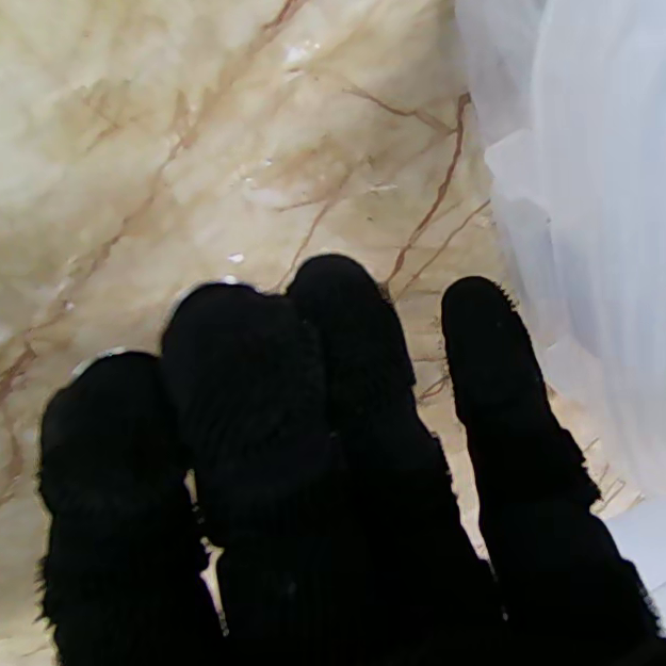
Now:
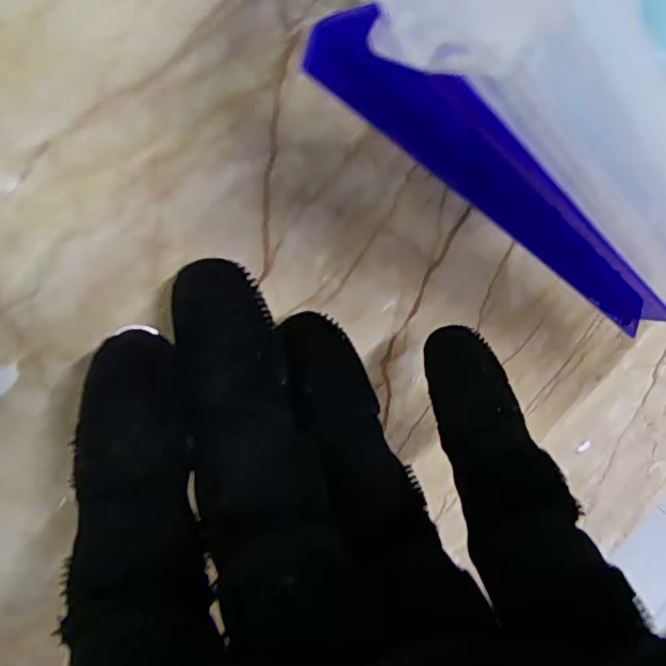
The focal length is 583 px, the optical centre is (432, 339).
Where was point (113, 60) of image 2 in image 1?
out of view
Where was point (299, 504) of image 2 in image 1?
on the gripper
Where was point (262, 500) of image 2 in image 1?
on the gripper
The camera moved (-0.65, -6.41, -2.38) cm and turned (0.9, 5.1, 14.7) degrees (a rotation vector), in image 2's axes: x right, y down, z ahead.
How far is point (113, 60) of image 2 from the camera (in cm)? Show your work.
Same point in image 1: out of view, so can't triangulate
Depth ≈ 9.9 cm
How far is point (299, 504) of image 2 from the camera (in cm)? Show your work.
Same point in image 1: it moves with the camera, so can't triangulate
Depth ≈ 8.6 cm
